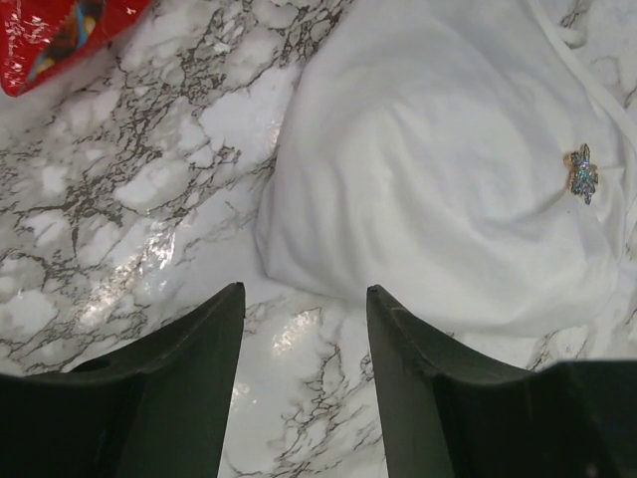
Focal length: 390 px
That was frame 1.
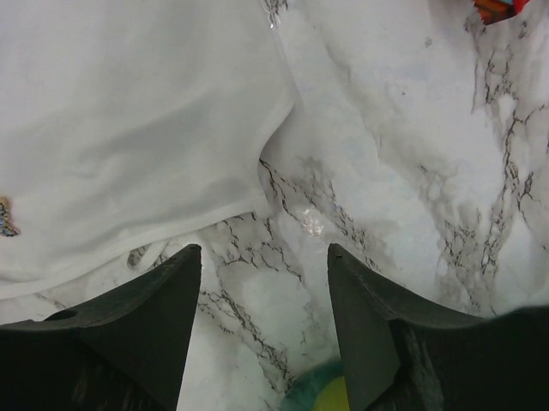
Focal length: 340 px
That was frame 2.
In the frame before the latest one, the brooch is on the right.
